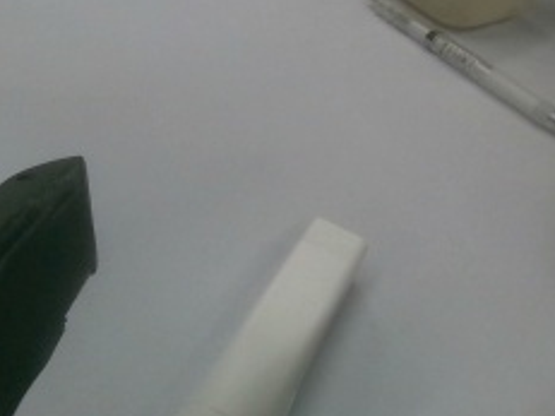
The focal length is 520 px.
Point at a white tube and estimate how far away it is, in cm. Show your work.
Location: (243, 400)
Edge pixels: (245, 321), (306, 364)
Size in pixels = sqrt((306 - 245)**2 + (364 - 321)**2) = 75 px
Physical size ~ 1.9 cm
Distance = focal length * physical size / size in pixels = 520 * 1.9 / 75 = 13.2 cm
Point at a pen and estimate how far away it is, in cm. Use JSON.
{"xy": [455, 54], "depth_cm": 28.7}
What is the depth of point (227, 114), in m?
0.235
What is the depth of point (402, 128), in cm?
24.4
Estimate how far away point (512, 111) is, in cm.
26.7
